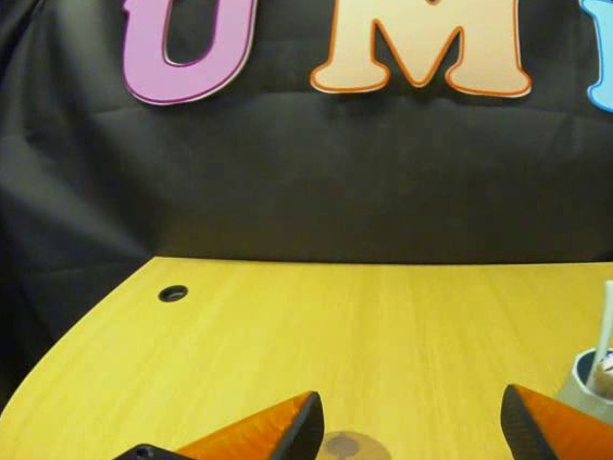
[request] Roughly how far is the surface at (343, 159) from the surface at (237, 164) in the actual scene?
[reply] about 7.0 inches
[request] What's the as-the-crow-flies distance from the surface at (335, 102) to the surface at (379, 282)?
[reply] about 13.0 inches
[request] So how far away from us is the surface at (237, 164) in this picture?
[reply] about 22.5 inches
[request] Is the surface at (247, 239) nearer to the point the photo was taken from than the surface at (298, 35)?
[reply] no
